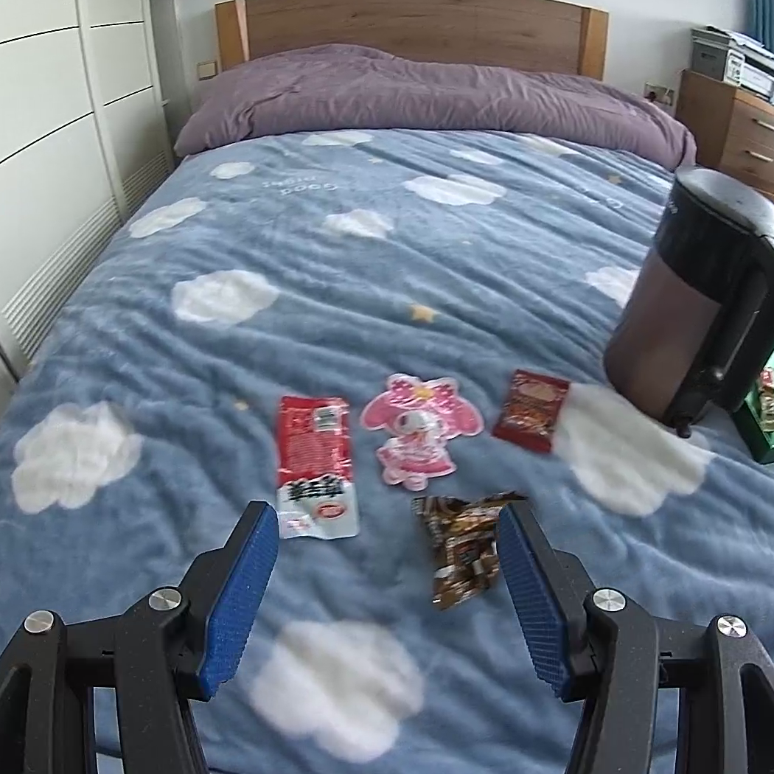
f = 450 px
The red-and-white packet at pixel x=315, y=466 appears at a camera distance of 375mm.
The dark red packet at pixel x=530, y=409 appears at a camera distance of 405mm.
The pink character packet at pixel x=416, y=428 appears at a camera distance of 391mm.
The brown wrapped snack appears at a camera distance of 308mm.
